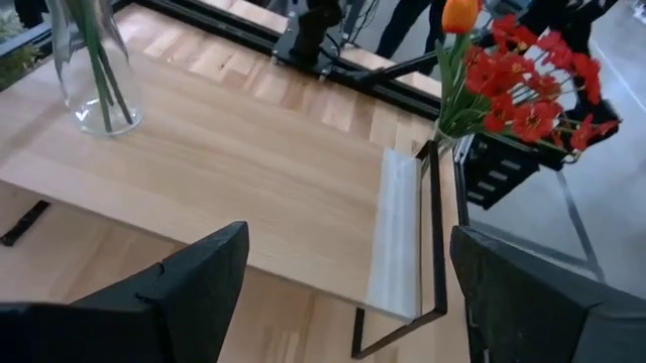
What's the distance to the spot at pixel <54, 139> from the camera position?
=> 26.2 cm
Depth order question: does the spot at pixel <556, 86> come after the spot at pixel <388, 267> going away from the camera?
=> yes
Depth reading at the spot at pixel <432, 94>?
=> 75.5 cm
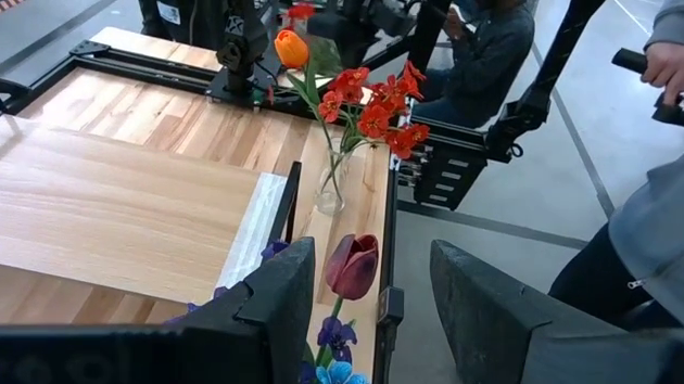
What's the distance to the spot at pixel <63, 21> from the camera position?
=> 232.0 cm
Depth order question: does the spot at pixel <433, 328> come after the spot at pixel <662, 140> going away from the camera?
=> no
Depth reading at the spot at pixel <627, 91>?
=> 310.0 cm
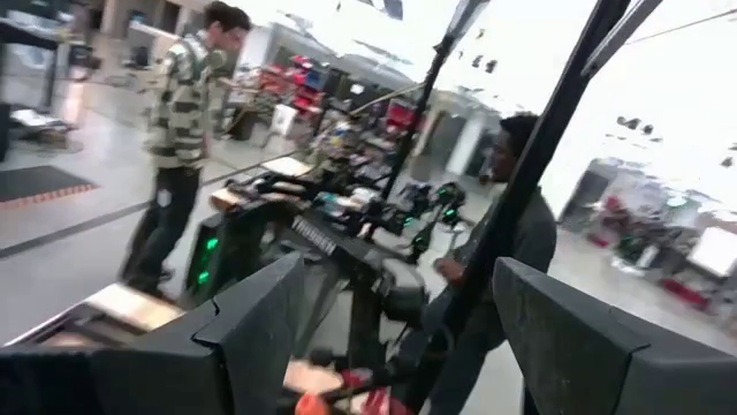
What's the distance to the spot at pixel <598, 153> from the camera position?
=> 422.1 cm
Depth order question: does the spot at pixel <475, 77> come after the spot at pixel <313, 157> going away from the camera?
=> yes
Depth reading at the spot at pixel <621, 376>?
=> 6.2 cm
